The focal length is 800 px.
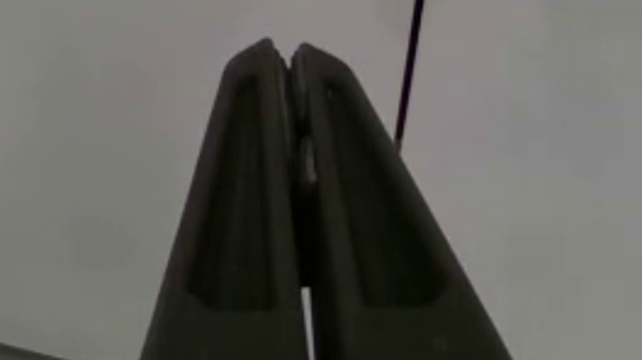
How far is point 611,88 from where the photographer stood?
0.383 metres

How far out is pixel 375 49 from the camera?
400mm

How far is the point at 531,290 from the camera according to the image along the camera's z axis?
0.492 meters

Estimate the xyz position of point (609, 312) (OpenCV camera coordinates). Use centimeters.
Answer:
(16.3, 7.4, 49.0)

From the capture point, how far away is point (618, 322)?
494 millimetres

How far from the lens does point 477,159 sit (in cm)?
43.1

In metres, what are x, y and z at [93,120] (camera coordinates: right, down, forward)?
(-0.140, -0.036, 0.478)

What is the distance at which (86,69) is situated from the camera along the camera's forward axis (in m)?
0.450

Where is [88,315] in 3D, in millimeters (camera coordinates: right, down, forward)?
(-183, 106, 627)

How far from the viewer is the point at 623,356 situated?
1.687 ft

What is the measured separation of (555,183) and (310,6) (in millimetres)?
157

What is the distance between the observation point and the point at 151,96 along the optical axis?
456 mm

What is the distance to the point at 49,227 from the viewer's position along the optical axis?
22.00 inches

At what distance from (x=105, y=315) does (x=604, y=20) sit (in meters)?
0.429
